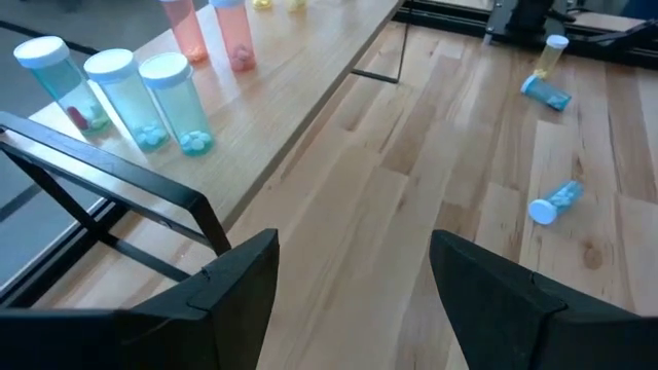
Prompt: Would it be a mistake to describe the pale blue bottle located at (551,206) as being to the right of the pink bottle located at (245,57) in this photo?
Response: no

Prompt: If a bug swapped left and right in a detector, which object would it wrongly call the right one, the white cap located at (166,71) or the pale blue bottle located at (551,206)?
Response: the white cap

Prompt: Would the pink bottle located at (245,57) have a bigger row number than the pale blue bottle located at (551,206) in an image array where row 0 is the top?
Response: no

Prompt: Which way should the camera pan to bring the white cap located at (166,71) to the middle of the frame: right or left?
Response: left

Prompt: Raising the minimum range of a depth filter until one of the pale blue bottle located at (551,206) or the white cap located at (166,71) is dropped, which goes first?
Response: the white cap

